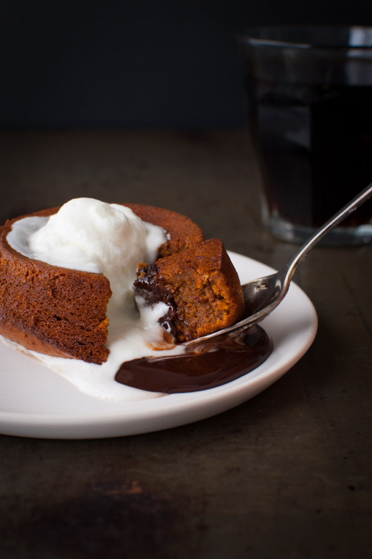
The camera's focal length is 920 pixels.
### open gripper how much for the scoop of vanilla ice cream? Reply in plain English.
My estimate is 4 centimeters.

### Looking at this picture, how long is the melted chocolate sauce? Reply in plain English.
Best guess, 5 centimeters.

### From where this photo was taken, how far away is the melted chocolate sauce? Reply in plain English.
31 centimeters from the camera.

